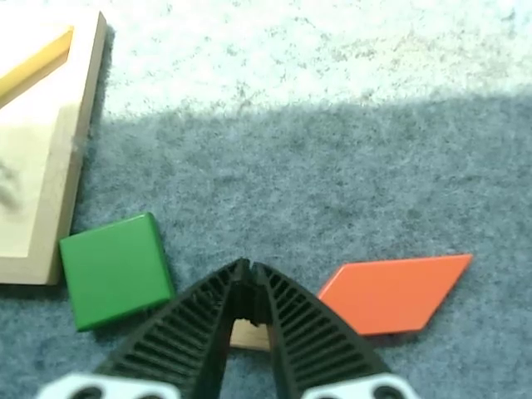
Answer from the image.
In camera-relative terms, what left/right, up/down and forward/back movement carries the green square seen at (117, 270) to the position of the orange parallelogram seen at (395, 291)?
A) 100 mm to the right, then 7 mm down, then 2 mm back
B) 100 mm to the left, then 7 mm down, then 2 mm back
A) 100 mm to the right, then 7 mm down, then 2 mm back
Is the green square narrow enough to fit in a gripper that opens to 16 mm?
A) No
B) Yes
A) No
